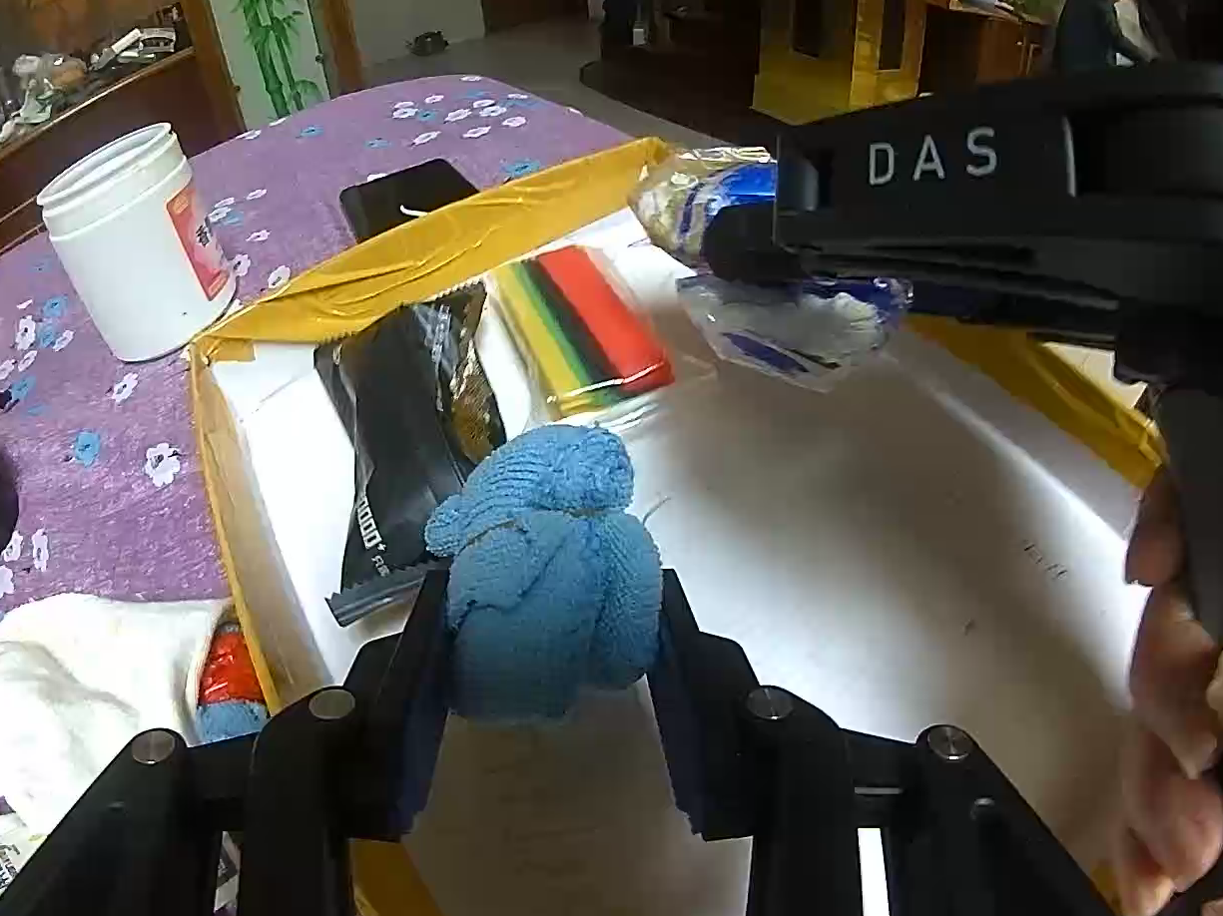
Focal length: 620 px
closer: the red plastic bag at (227, 672) or the cloth at (554, 591) = the cloth
width across the cloth at (554, 591) = 0.036 meters
